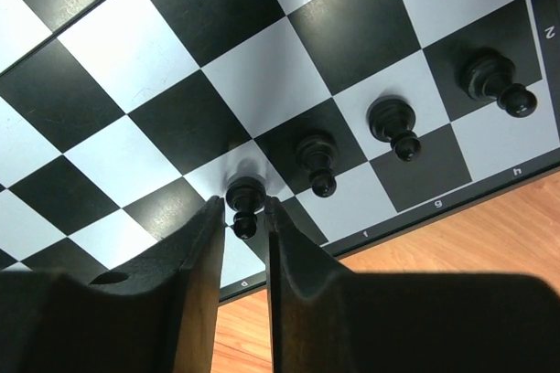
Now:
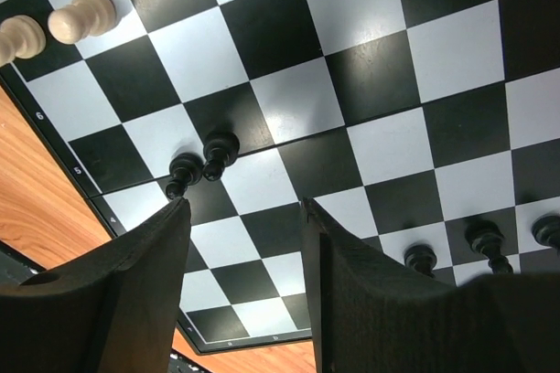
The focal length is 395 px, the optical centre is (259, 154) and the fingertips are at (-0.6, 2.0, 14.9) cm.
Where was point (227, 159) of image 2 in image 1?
out of view
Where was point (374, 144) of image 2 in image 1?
[107, 52]
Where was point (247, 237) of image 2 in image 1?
[34, 212]
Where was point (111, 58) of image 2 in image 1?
out of view
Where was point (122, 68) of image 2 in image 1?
out of view
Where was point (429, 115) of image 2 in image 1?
out of view
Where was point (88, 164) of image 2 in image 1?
out of view
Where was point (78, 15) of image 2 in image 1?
out of view
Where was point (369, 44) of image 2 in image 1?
out of view
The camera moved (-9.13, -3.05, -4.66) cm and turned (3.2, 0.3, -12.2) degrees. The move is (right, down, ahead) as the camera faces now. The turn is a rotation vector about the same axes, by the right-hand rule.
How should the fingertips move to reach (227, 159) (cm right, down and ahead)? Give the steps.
Same point in image 1: out of view, so can't triangulate
Estimated depth ≈ 17.3 cm
Right of the camera = (x - centre x) * depth / focal length = (227 - 259) * 17.3 / 395 = -1.4 cm
Down from the camera = (y - centre y) * depth / focal length = (159 - 154) * 17.3 / 395 = 0.2 cm
From the fingertips = (right, down, depth) - fingertips = (-1.4, 0.2, 17.3) - (-0.6, 2.0, 14.9) = (-0.8, -1.8, 2.4) cm
Between the fingers? no
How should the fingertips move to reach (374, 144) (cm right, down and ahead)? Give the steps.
Same point in image 1: (107, 52)
Lens distortion: small
Without the rotation = (107, 52) rotated by (-3.2, -0.3, 12.2) degrees = (129, 45)
Parallax in x = 129 - 374 = -245 px
Pixels from centre = 129 - 259 = -130 px
Depth = (focal length * move right - pixels from centre * move ahead) / parallax = (395 * (-9.13) - (-130) * (-4.66)) / (-245) = (-3606.35 - 605.8) / (-245) = -4212.15 / (-245) = 17.2 cm
Right of the camera = (x - centre x) * depth / focal length = (374 - 259) * 17.2 / 395 = 5.0 cm
Down from the camera = (y - centre y) * depth / focal length = (144 - 154) * 17.2 / 395 = -0.4 cm
From the fingertips = (right, down, depth) - fingertips = (5.0, -0.4, 17.2) - (-0.6, 2.0, 14.9) = (5.6, -2.4, 2.3) cm
Between the fingers? no
